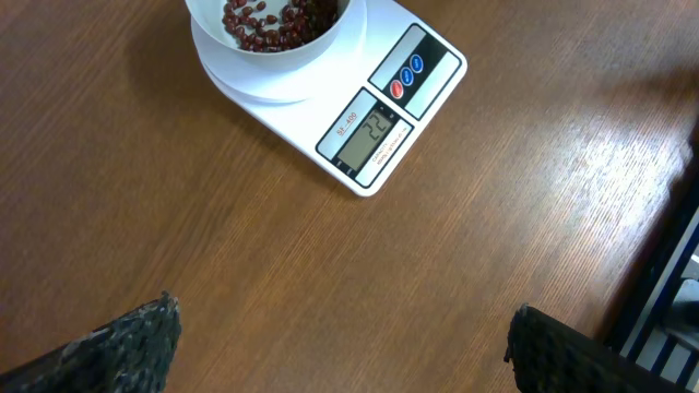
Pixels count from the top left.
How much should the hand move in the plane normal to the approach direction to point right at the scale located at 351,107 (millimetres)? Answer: Right 1 mm / up 9 mm
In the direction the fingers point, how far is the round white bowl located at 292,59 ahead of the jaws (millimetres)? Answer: 198 mm
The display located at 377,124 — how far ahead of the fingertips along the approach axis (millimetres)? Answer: 222 mm
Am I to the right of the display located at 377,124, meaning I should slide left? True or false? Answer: False
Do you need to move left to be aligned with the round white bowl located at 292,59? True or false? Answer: True
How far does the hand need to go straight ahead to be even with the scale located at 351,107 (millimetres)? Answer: 227 mm
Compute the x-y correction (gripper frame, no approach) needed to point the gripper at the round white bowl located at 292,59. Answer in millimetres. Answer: Left 41 mm / up 49 mm
